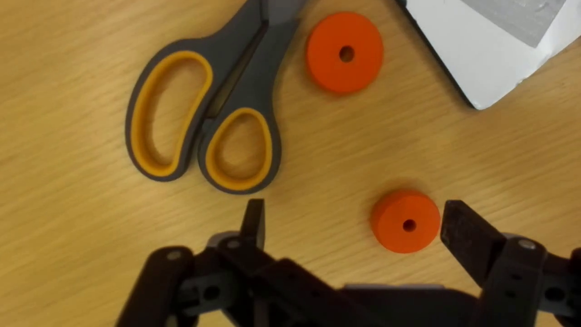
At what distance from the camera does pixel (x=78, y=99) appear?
15.8 centimeters
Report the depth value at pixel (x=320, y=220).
18.5 centimeters
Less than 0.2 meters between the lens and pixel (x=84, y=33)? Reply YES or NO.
YES
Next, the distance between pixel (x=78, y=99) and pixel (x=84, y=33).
3.0 centimeters
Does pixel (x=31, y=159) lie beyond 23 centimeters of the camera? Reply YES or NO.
NO
